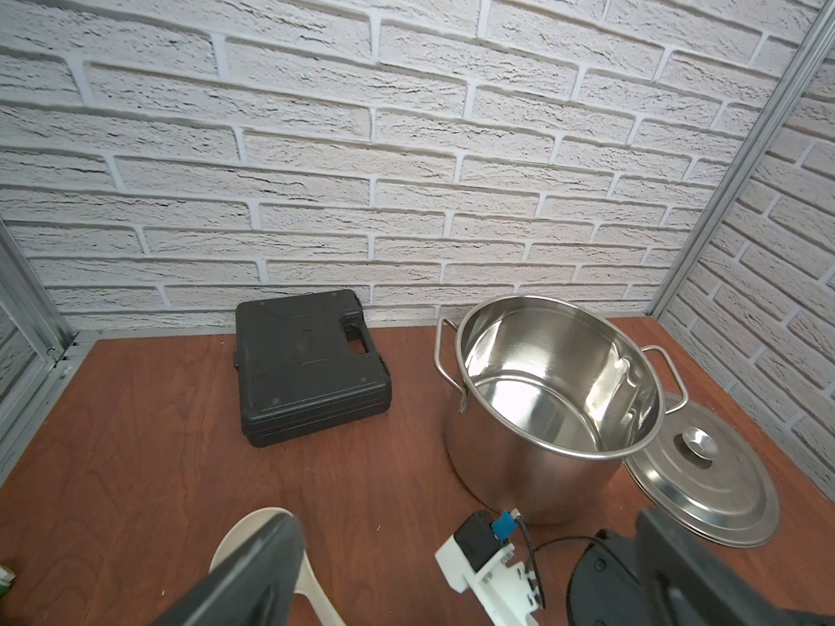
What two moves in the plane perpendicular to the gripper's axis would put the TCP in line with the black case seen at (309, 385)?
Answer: 213 mm to the left, then 193 mm down
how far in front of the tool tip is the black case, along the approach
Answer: 318 mm
